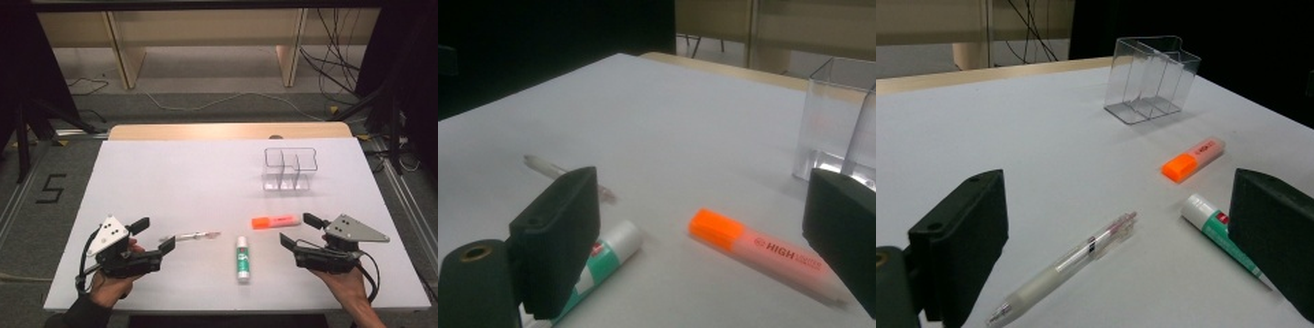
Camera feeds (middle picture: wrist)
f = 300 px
Query: What would you say the width of the orange highlighter at (760, 252) is, in inches?
Result: 1.1 inches.
Query: Before I go further, how long is the orange highlighter at (760, 252), in inches?
Result: 4.5 inches.
Query: Compute the depth of the orange highlighter at (760, 252) in camera coordinates. Use inches.
Result: 8.4 inches.
